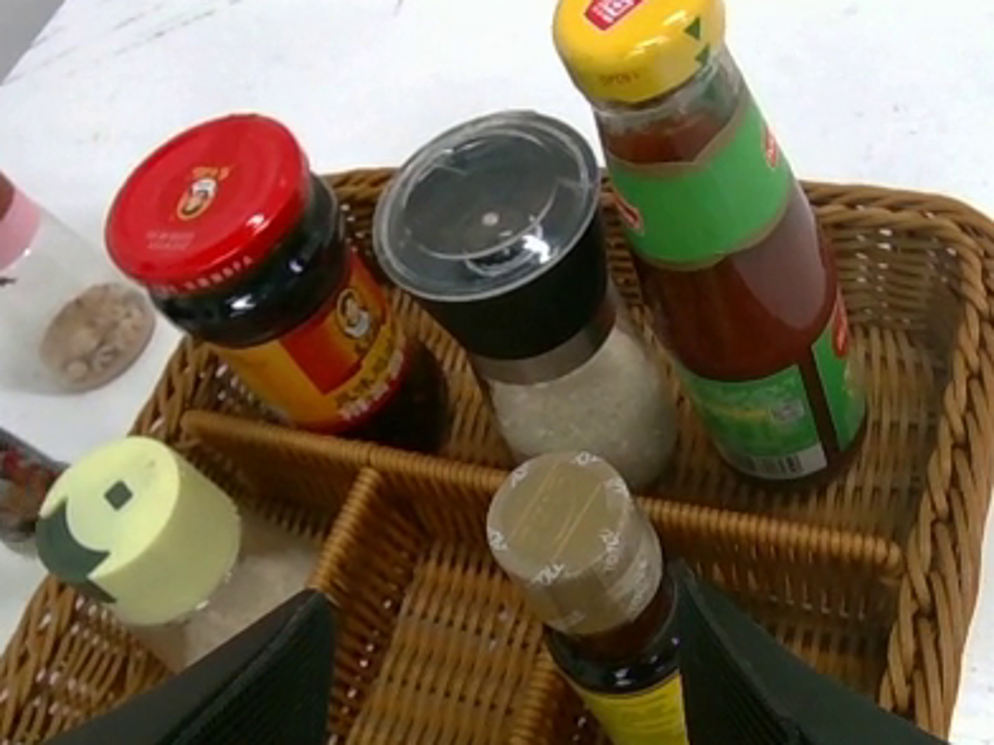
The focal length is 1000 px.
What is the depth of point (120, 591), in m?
0.276
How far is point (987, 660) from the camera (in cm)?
30.2
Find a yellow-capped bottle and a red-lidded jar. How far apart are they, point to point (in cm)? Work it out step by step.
Yellow-capped bottle: at (731, 257), depth ≈ 23.3 cm
Red-lidded jar: at (224, 224), depth ≈ 28.6 cm
Difference across the image ≈ 13.7 cm
Depth difference = 28.6 - 23.3 = 5.3 cm
Total distance = sqrt(difference across the image^2 + depth difference^2) = sqrt(13.7^2 + 5.3^2) = 14.7 cm
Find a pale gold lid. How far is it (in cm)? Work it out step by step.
Position in the image: (569, 533)
Opposite edges: (524, 464), (624, 625)
Apparent size = sqrt((624 - 524)^2 + (625 - 464)^2) = 190 px
Real size ≈ 3.7 cm
Distance = focal length * real size / apparent size = 1000 * 3.7 / 190 = 19.5 cm
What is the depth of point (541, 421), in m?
0.316
